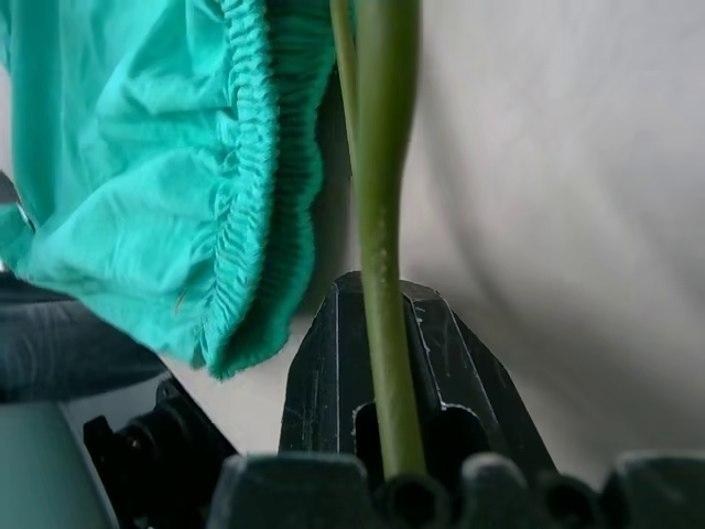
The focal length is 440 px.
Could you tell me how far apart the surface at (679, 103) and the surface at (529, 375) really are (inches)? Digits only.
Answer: 2.2
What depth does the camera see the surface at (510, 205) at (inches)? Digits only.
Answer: 3.4
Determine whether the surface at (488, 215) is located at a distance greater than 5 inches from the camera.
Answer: No
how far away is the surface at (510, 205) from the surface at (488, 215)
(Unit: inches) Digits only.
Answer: 0.2
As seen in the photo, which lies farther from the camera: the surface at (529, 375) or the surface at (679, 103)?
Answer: surface at (529, 375)
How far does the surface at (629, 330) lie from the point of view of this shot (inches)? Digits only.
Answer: 3.0
